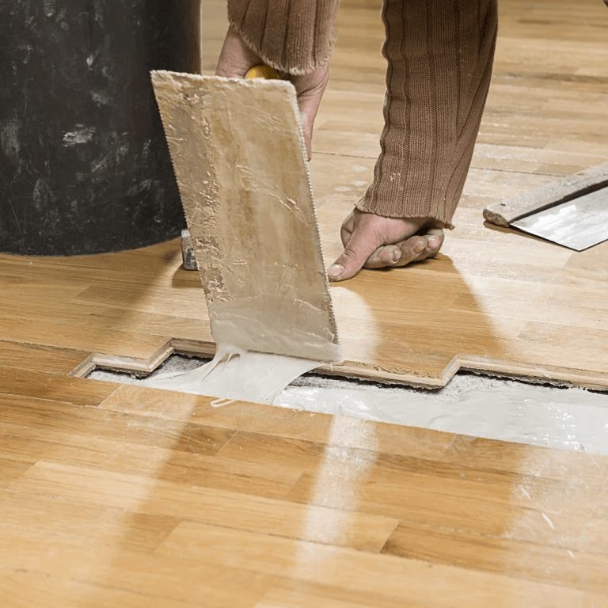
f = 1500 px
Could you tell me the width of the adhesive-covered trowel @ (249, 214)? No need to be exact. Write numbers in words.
twelve centimetres
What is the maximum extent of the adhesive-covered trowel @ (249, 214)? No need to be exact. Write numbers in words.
twenty-seven centimetres
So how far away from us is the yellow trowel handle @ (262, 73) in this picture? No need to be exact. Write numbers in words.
one hundred sixty-one centimetres
